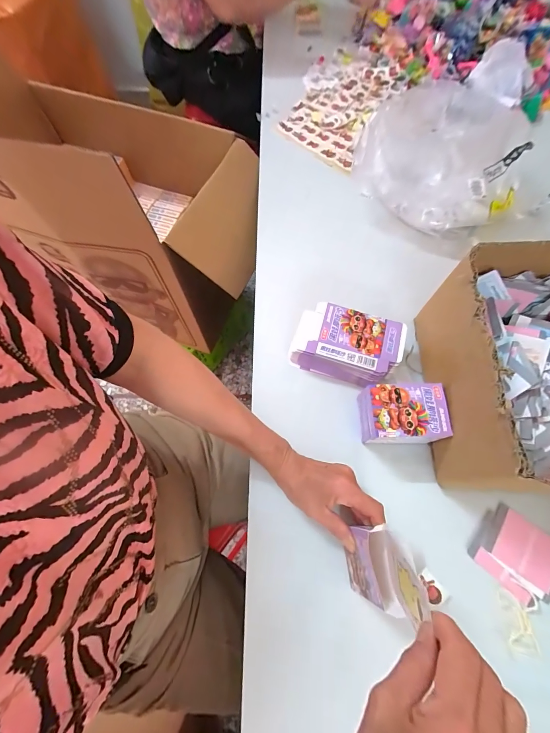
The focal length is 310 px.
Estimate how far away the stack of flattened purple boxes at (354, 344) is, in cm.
46.3
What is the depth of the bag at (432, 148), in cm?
54.2
